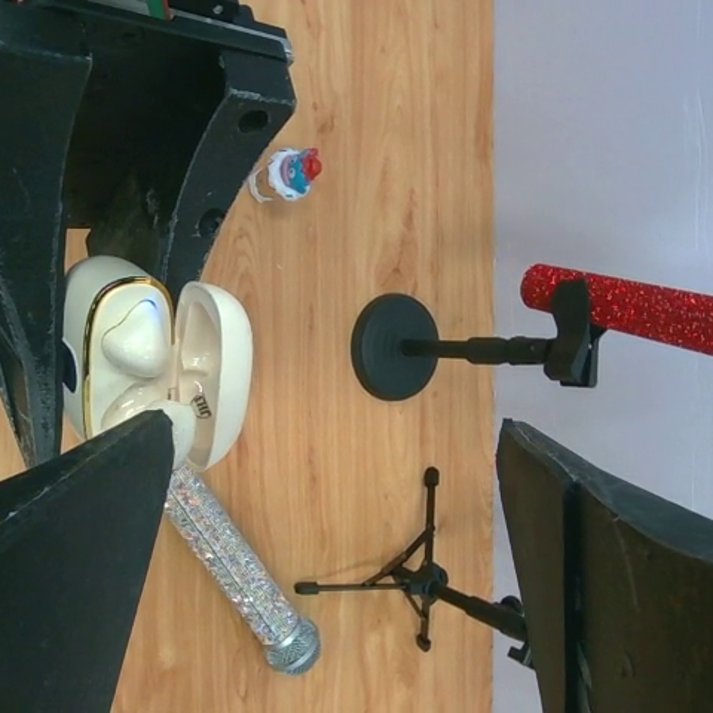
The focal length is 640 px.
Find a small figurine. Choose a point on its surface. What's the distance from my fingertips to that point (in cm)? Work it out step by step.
Where the fingertips would meet: pixel (332, 430), depth ≈ 14.9 cm
Small figurine: pixel (296, 167), depth ≈ 50.9 cm
Forward = object depth − fingertip depth = 50.9 − 14.9 = 36.0 cm
Right of the fingertips ≈ -4.3 cm
Down from the fingertips ≈ -16.6 cm
Distance = √(forward² + right² + down²) = √(36.0² + (-4.3)² + (-16.6)²) = 39.9 cm
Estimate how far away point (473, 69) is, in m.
0.724
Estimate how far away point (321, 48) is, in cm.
59.8
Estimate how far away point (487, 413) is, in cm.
76.0
